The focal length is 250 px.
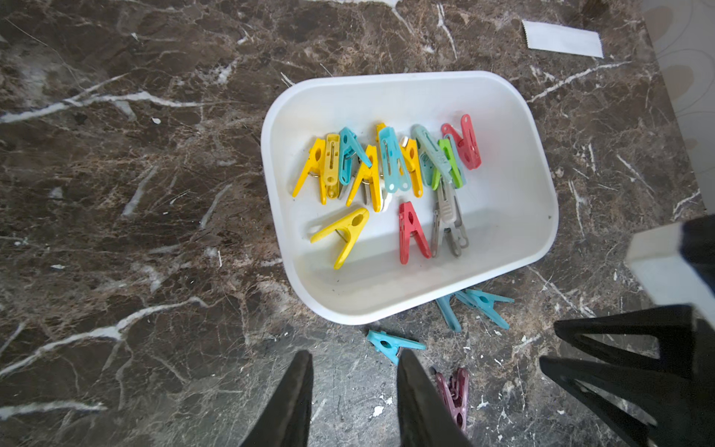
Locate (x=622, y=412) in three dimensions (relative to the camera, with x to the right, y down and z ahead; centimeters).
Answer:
(18.2, 12.0, 16.9)

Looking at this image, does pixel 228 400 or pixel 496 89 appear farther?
pixel 496 89

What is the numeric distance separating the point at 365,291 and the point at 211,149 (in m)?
0.175

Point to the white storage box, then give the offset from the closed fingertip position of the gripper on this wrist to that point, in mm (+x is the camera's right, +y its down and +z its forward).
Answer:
(387, 78), offset (26, -156, 98)

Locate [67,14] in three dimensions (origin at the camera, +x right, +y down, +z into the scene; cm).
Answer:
(-22.7, -15.6, 19.8)

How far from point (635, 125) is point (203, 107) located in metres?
0.591

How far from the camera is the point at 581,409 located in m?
0.282

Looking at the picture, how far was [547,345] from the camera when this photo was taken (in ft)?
0.925

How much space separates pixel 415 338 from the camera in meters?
0.240

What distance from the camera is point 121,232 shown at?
188 mm

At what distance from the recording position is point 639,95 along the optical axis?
15.69 inches

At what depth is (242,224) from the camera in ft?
0.695

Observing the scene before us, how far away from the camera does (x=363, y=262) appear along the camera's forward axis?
0.770 feet

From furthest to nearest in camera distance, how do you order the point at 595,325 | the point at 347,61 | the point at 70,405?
the point at 347,61 → the point at 595,325 → the point at 70,405

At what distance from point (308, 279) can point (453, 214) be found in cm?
14.3

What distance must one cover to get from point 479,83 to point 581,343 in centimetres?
22.6

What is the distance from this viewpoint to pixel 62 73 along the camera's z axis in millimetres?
192

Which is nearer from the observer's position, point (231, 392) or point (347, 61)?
point (231, 392)
